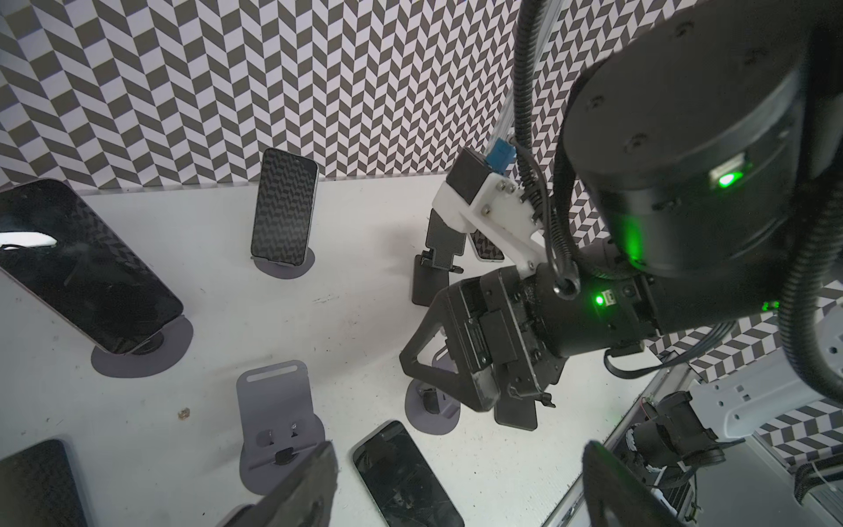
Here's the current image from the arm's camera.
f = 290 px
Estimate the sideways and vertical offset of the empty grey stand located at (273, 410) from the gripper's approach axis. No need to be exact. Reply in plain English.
To line the gripper up with the empty grey stand located at (273, 410) in its own frame, it should move 17cm to the left and 15cm down.
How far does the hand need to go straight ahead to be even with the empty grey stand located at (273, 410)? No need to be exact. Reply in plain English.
The along-axis distance from the fingertips to the empty grey stand located at (273, 410) works out to 14cm.
